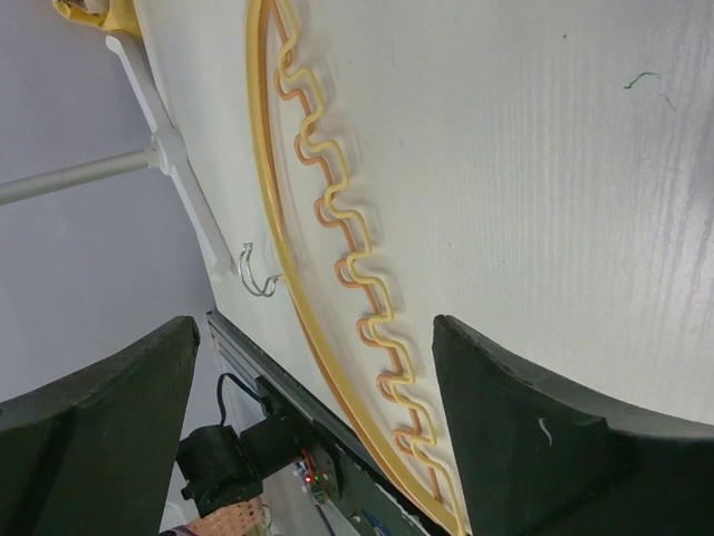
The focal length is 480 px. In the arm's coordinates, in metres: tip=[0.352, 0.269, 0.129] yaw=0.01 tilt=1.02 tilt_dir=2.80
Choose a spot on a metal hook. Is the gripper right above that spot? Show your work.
Metal hook: pixel (242, 267)
Going straight down, the gripper lands at: (551, 223)
Offset right in the image ≈ -0.355 m
Offset up in the image ≈ -0.221 m
Image right, in the arm's axes = (cos(yaw), sin(yaw)) = (cos(0.01), sin(0.01)) = (1.000, 0.010)
Image up, in the arm's axes = (-sin(yaw), cos(yaw)) = (-0.010, 1.000)
Move = offset right × image right + offset up × image up = -0.355 × (1.000, 0.010) + (-0.221) × (-0.010, 1.000) = (-0.353, -0.225) m
New position = tip + move = (0.352, 0.269) + (-0.353, -0.225) = (-0.001, 0.044) m
Distance to move = √((-0.353)² + (-0.225)²) = 0.419 m
Lined up (within 0.02 m)? 0.419 ≥ 0.02, so no
